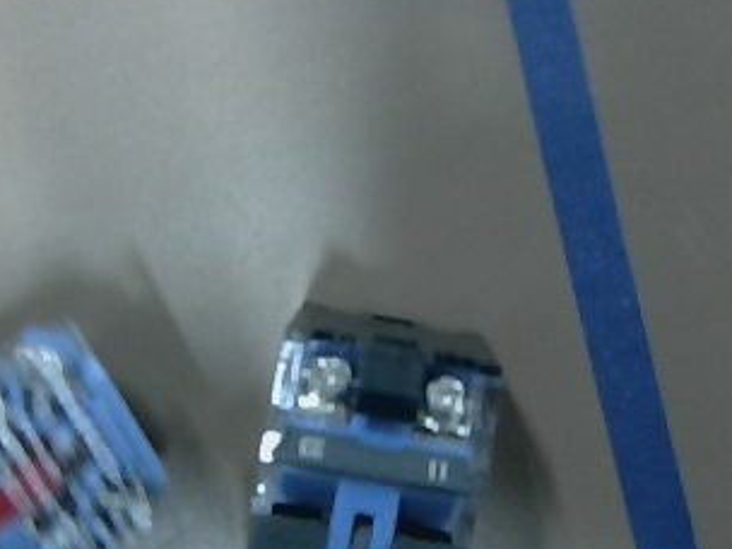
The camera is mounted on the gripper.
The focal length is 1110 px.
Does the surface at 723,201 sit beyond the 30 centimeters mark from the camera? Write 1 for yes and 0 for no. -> 0
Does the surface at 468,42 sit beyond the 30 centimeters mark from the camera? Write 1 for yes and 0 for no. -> 0
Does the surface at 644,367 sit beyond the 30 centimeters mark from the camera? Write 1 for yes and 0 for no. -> 0
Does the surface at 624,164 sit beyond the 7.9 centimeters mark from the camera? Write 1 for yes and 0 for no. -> 1
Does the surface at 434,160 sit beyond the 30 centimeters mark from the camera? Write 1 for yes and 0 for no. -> 0
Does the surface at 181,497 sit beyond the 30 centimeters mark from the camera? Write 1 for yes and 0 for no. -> 0
